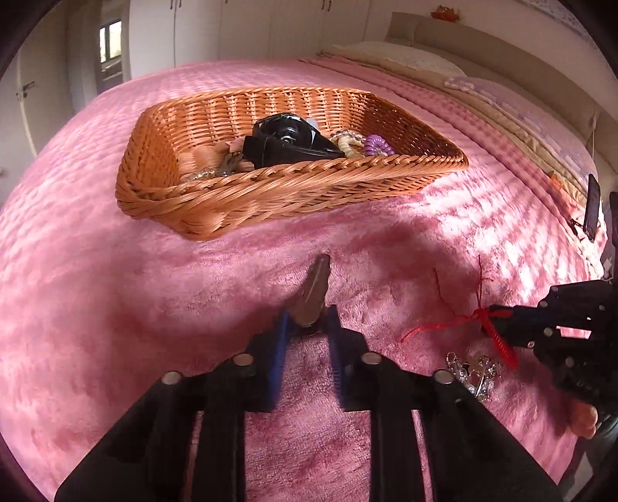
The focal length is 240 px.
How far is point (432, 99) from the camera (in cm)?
64.6
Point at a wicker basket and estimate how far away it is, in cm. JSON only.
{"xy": [216, 204], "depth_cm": 9.8}
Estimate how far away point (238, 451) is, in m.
0.042
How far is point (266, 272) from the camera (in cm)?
14.2
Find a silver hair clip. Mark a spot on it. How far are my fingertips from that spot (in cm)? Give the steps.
Where the fingertips would meet: at (308, 317), depth: about 13.1 cm
Silver hair clip: at (314, 287), depth: about 13.4 cm
Ahead = object depth - fingertip depth = 13.4 - 13.1 = 0.3 cm
Right of the fingertips: about 0.3 cm
Down from the fingertips: about -1.7 cm
Distance = sqrt(ahead^2 + right^2 + down^2) = sqrt(0.3^2 + 0.3^2 + (-1.7)^2) = 1.8 cm
